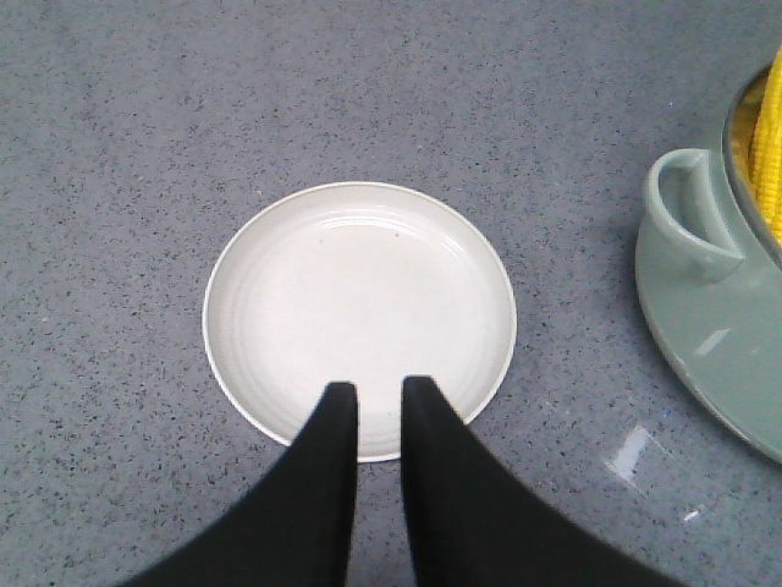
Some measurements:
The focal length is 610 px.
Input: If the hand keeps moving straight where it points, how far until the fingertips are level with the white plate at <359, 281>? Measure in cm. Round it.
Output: 28 cm.
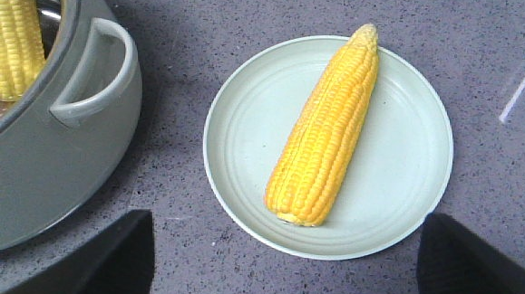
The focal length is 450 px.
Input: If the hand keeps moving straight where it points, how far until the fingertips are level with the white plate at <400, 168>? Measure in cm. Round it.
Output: 23 cm.
